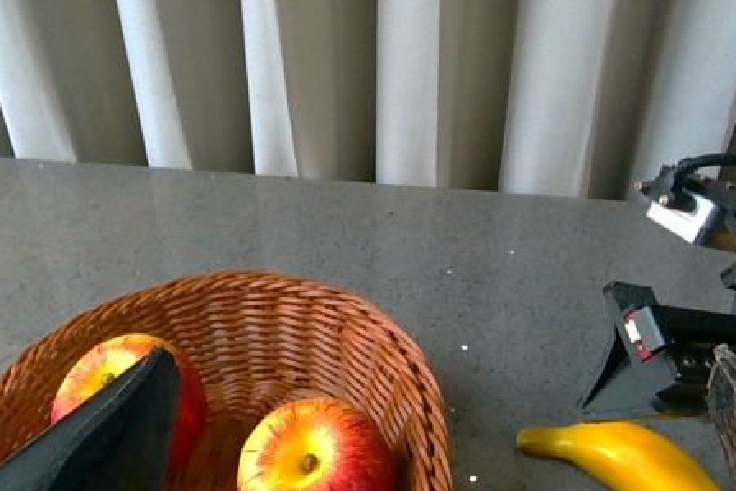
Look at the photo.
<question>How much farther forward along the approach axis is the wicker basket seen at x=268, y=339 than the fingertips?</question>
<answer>24.6 centimetres from the fingertips.</answer>
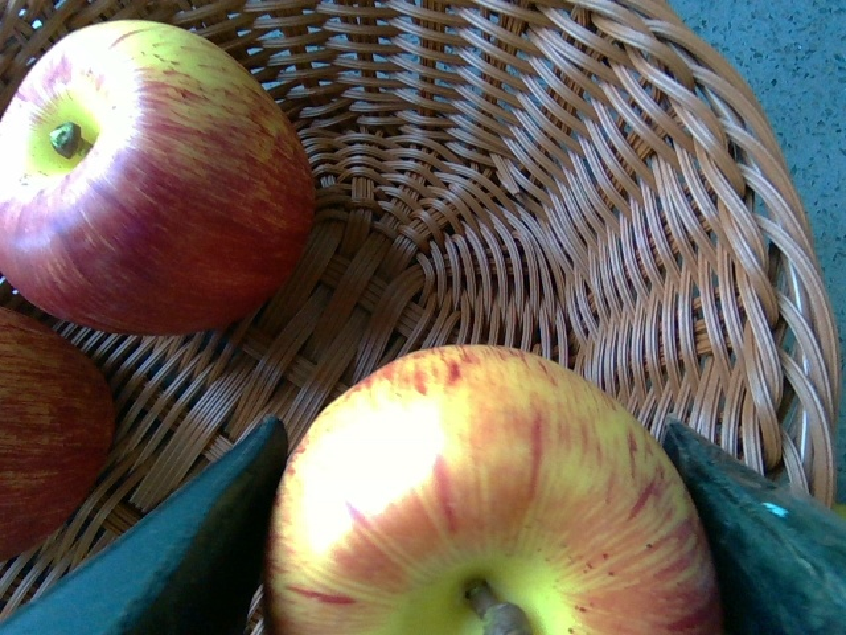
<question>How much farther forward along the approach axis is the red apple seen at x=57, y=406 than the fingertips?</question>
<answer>2.4 centimetres from the fingertips.</answer>
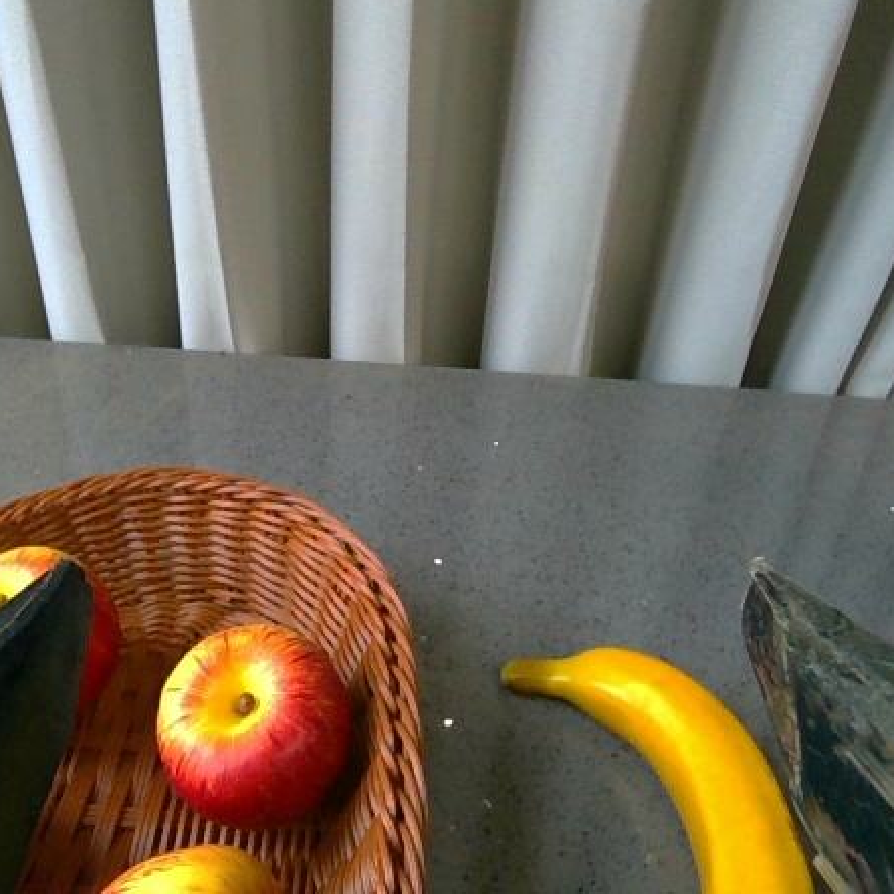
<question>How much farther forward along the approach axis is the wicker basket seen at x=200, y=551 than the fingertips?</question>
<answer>24.5 centimetres from the fingertips.</answer>
